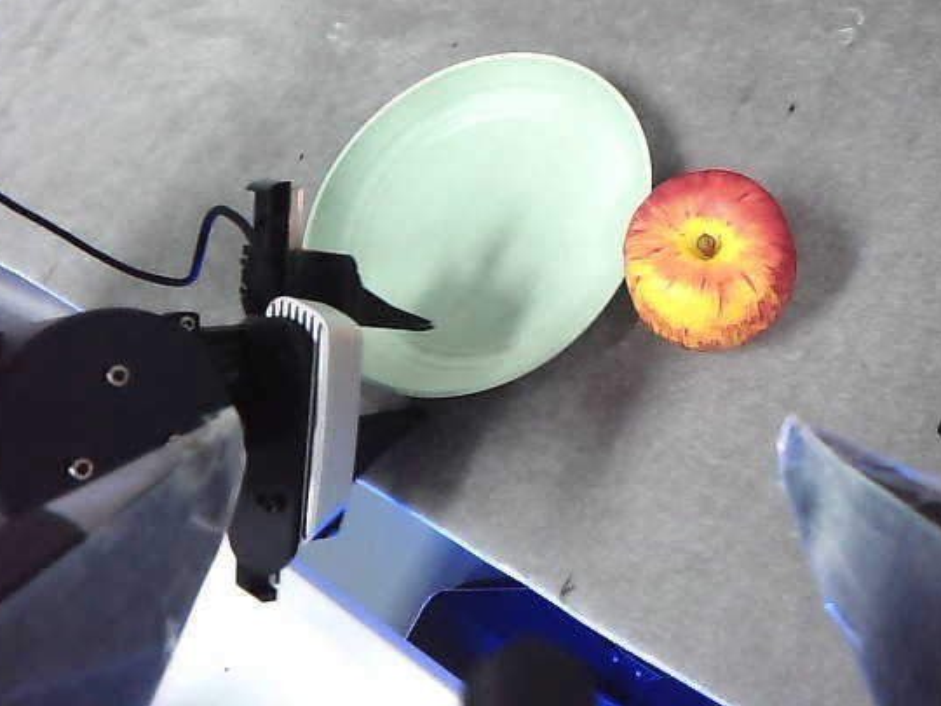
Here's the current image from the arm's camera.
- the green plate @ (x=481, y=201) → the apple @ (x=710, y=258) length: 7 inches
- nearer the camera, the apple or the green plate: the apple
